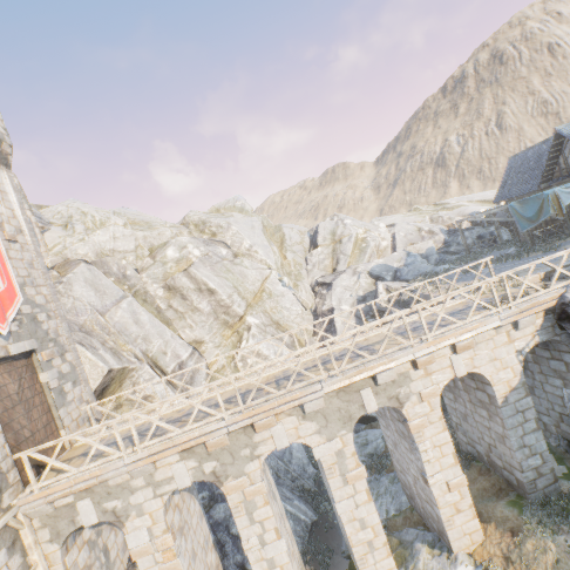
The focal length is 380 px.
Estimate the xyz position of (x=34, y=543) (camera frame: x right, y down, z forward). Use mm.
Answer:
(-6943, 7176, 10343)

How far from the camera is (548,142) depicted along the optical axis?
26029 millimetres

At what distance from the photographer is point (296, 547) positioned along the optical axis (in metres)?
14.5

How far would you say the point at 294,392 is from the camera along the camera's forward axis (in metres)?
11.3

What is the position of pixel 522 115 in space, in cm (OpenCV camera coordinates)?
(4983, -3550, 7914)

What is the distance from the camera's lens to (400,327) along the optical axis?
48.7ft

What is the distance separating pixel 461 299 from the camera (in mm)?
15649

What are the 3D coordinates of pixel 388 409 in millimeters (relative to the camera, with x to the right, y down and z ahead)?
(3753, 4539, 13588)

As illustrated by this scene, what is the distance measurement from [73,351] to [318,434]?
11.6 m

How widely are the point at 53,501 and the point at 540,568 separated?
13.7 meters

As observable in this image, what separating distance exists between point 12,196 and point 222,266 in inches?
589

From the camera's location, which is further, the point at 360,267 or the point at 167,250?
the point at 360,267

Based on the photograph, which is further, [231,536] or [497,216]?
[497,216]

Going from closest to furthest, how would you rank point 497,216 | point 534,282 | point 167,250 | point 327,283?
point 534,282 < point 167,250 < point 327,283 < point 497,216

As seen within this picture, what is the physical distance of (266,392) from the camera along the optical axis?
12491mm

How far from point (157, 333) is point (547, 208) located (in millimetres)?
23625

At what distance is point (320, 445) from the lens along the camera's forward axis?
11.4 meters

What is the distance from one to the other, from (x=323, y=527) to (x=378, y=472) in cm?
357

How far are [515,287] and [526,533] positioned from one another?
8349 mm

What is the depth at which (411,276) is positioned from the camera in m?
27.9

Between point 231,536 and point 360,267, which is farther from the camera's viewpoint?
point 360,267

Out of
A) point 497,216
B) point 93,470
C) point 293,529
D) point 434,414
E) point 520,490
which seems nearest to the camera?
point 93,470

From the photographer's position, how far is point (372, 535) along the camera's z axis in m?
11.6
